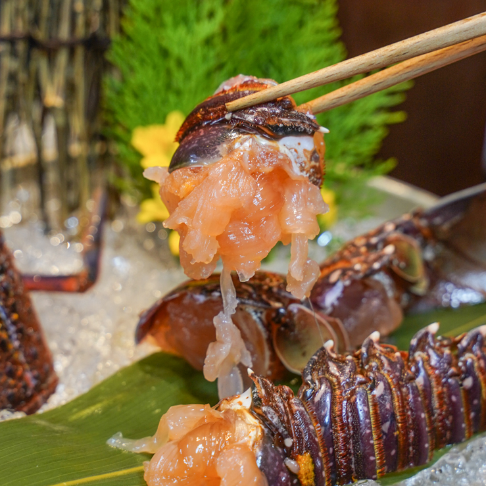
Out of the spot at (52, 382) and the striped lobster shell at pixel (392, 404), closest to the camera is the striped lobster shell at pixel (392, 404).
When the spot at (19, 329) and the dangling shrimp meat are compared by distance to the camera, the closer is the dangling shrimp meat.
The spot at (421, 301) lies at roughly 45.6 centimetres from the camera.
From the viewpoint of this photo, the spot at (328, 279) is 40.6 centimetres away.
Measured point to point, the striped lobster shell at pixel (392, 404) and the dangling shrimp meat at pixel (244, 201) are 10.1 centimetres apart.
